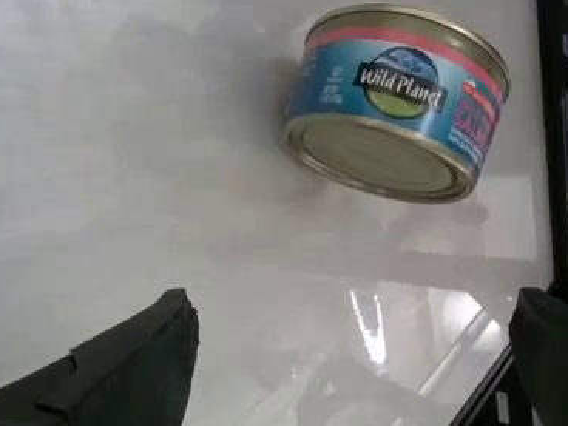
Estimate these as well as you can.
Comparing point (179, 240) and point (483, 187), the more distant object is point (483, 187).
Comparing point (309, 290) with point (474, 423), the nearer to the camera is point (309, 290).
Comparing point (62, 122) and point (286, 386), the smaller distance from the camera belongs to point (62, 122).
In camera coordinates, point (453, 121) has a depth of 17.7 centimeters.
